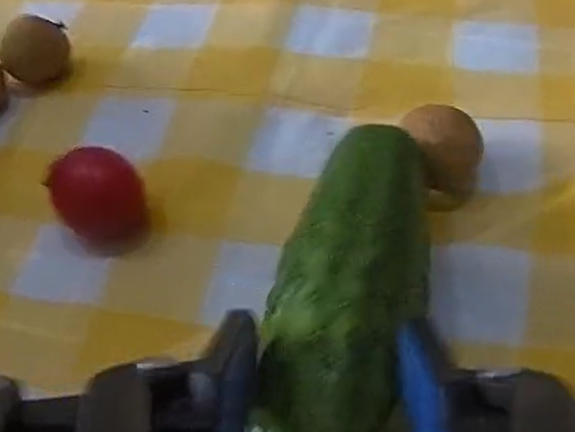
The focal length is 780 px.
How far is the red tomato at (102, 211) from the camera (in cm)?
24.3
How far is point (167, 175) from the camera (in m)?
0.253
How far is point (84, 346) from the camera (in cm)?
21.2
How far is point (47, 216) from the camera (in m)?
0.245
